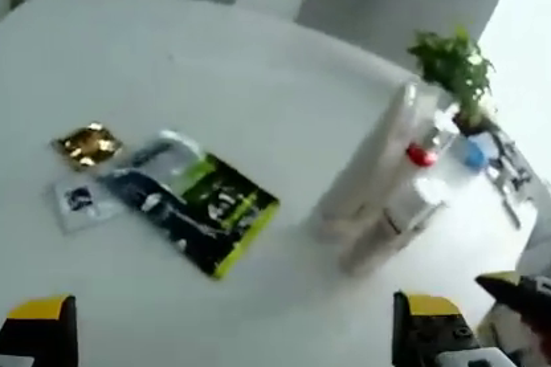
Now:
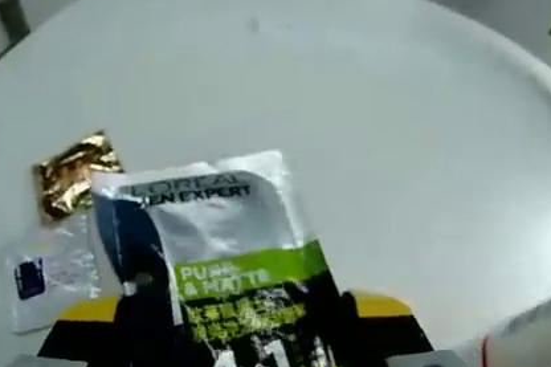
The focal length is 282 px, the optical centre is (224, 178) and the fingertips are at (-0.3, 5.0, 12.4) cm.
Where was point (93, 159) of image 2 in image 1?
[97, 137]
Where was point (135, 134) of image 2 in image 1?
[113, 123]
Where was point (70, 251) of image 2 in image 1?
[101, 183]
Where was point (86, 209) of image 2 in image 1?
[105, 162]
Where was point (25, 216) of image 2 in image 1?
[56, 170]
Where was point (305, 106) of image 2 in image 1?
[214, 112]
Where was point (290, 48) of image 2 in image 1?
[199, 74]
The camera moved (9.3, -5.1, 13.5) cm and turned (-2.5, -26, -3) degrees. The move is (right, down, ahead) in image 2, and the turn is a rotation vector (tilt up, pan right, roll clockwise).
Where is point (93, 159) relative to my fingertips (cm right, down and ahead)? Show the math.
Same point in image 1: (97, 137)
Lens distortion: small
Without the rotation = (97, 137) rotated by (2.5, 26, 3) degrees = (235, 125)
Disparity in x = 235 − 93 = 142 px
Pixels from centre = 235 − 224 = 11 px
Depth = (focal length × move right − pixels from centre × move ahead) ÷ disparity = (282 × 9.3 − 11 × 13.5) ÷ 142 = (2622.6 − 148.5) ÷ 142 = 2474.1 ÷ 142 = 17.4 cm
Right of the camera ≈ -8.8 cm
Down from the camera ≈ -1.2 cm
Offset = (right, down, depth) − fingertips = (-8.8, -1.2, 17.4) − (-0.3, 5.0, 12.4) = (-8.5, -6.2, 5.0) cm
Is that point where the fingertips would close? no
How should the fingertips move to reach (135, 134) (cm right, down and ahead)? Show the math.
Same point in image 1: (113, 123)
Lens distortion: small
Without the rotation = (113, 123) rotated by (2.5, 26, 3) degrees = (249, 112)
Disparity in x = 249 − 135 = 114 px
Pixels from centre = 249 − 224 = 25 px
Depth = (focal length × move right − pixels from centre × move ahead) ÷ disparity = (282 × 9.3 − 25 × 13.5) ÷ 114 = (2622.6 − 337.5) ÷ 114 = 2285.1 ÷ 114 = 20.0 cm
Right of the camera ≈ -6.6 cm
Down from the camera ≈ -3.2 cm
Offset = (right, down, depth) − fingertips = (-6.6, -3.2, 20.0) − (-0.3, 5.0, 12.4) = (-6.3, -8.2, 7.6) cm
Is that point where the fingertips would close? no
